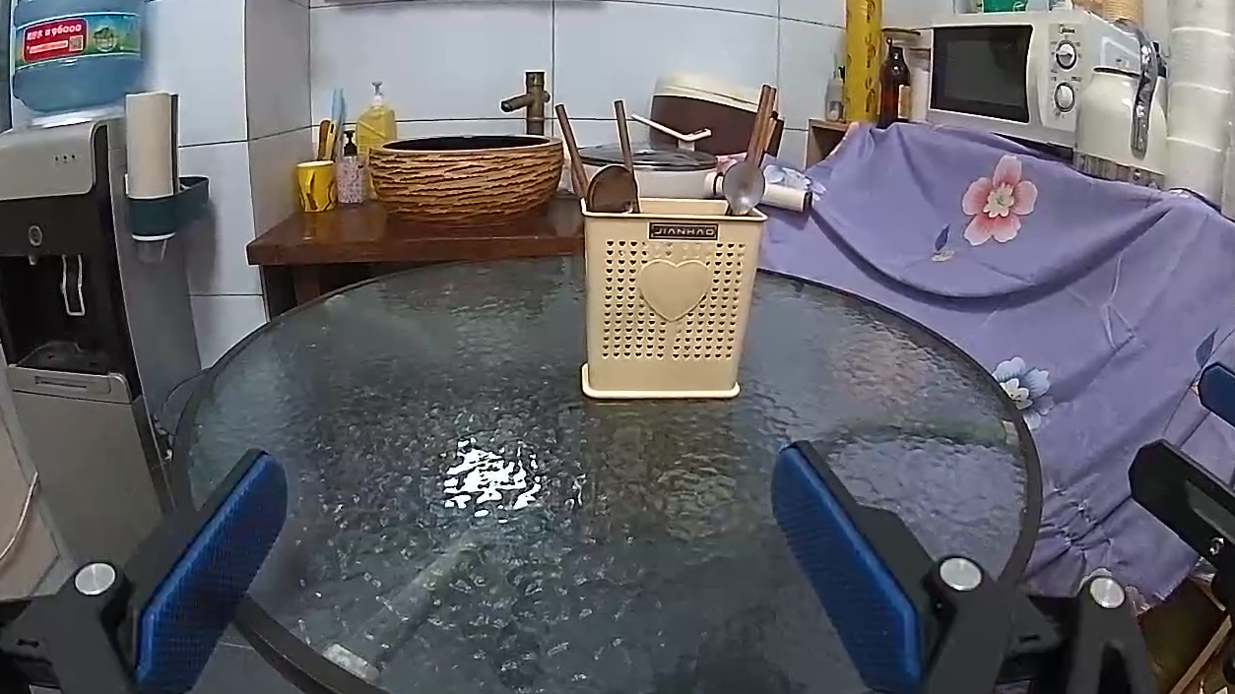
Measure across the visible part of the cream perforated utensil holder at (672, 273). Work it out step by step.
Physical size ~ 13.5 cm
Edges: (586, 298), (751, 299)
Size in the image = sqrt((751 - 586)**2 + (299 - 298)**2) = 165 px
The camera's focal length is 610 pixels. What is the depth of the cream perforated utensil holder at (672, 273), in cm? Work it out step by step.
Depth = focal length * physical size / size in the image = 610 * 13.5 / 165 = 49.9 cm
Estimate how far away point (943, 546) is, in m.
0.29
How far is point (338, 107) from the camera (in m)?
1.37
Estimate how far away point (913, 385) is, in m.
0.50
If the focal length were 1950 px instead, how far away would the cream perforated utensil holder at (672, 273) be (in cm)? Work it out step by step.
Depth = focal length * physical size / size in the image = 1950 * 13.5 / 165 = 159.5 cm
